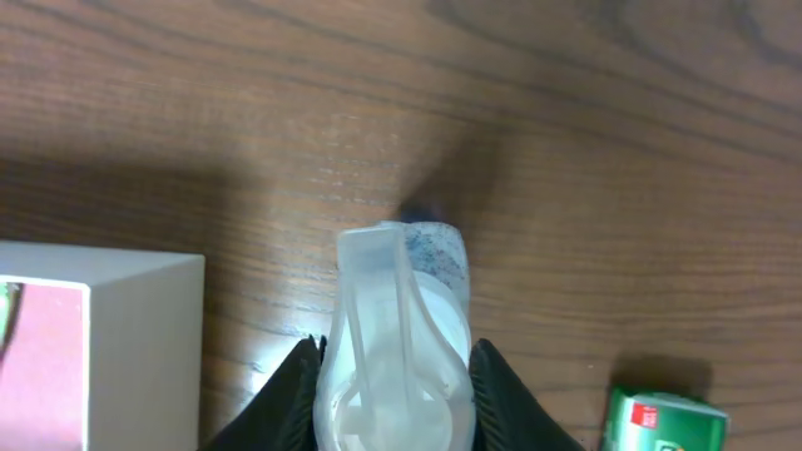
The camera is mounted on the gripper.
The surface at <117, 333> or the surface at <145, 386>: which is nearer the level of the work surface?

The surface at <145, 386>.

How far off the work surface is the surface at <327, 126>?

Roughly 0.0 cm.

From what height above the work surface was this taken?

Roughly 24.2 cm.

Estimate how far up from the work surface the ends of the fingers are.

Roughly 14.9 cm.

